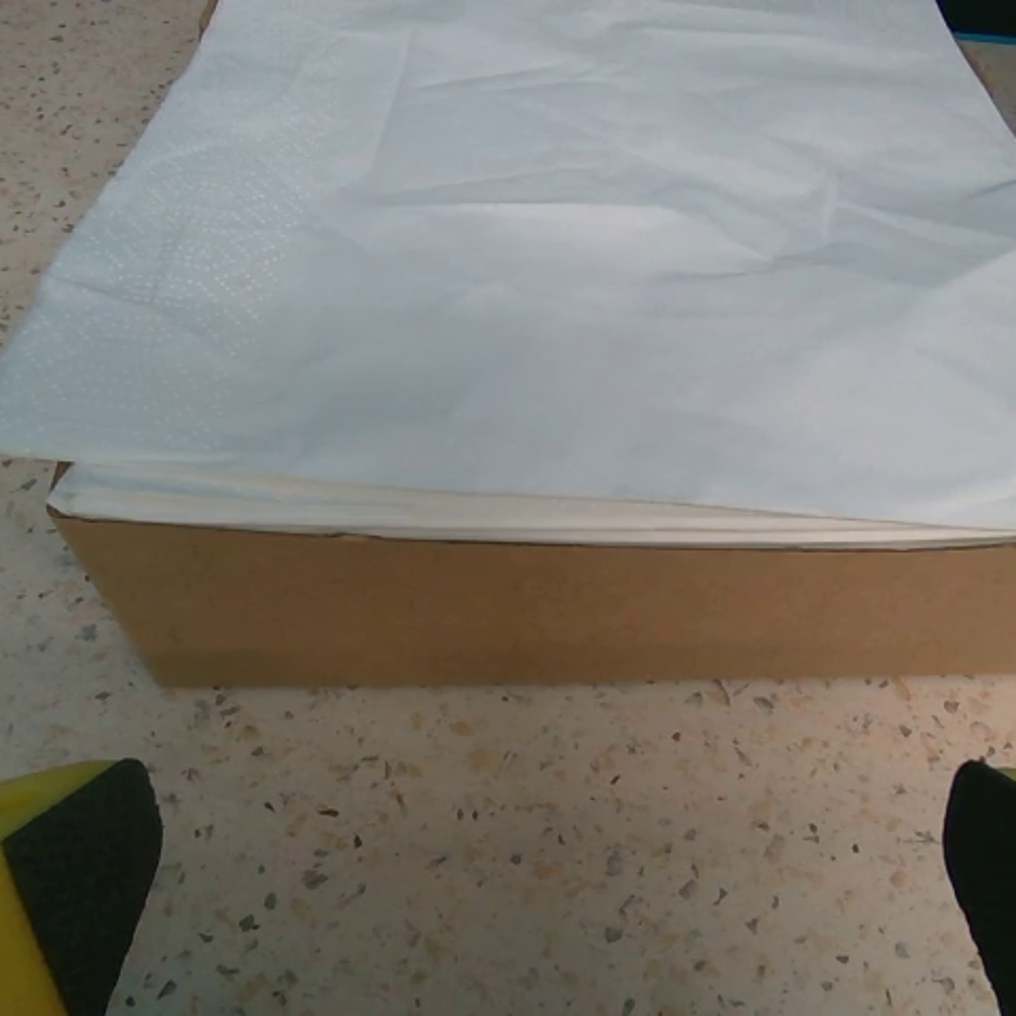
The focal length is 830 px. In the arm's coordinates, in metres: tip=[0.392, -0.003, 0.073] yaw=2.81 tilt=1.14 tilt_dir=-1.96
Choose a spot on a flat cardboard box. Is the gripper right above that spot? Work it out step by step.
Flat cardboard box: at (604, 604)
Spot straight below the gripper: (510, 926)
Error right in the image: about 0.012 m
Error up in the image: about 0.044 m
Image right, in the arm's axes = (cos(yaw), sin(yaw)) = (cos(2.81), sin(2.81)) = (-0.946, 0.326)
Image up, in the arm's axes = (-sin(yaw), cos(yaw)) = (-0.326, -0.946)
Move = error right * image right + error up * image up = 0.012 * (-0.946, 0.326) + 0.044 * (-0.326, -0.946) = (-0.026, -0.038) m
Target = tip + move = (0.392, -0.003) + (-0.026, -0.038) = (0.366, -0.041) m
Distance to move = sqrt((-0.026)^2 + (-0.038)^2) = 0.046 m
Lined up (within 0.02 m)? 0.046 >= 0.02, so no
